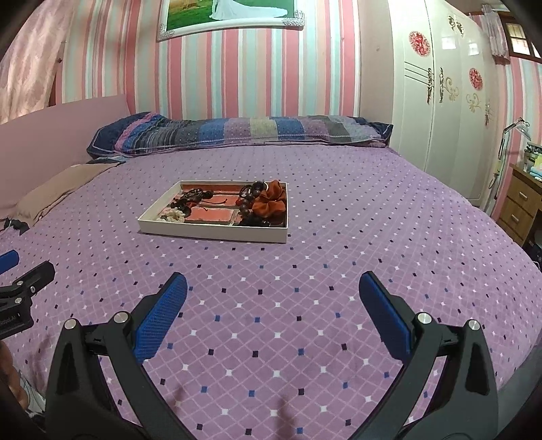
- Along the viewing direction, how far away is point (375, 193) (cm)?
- approximately 61.1 centimetres
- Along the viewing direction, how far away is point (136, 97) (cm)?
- approximately 154.9 centimetres
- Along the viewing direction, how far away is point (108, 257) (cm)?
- approximately 33.6 centimetres
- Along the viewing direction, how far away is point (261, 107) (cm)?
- approximately 171.1 centimetres
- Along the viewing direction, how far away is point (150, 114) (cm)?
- approximately 153.9 centimetres
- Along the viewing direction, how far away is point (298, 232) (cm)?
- approximately 44.1 centimetres
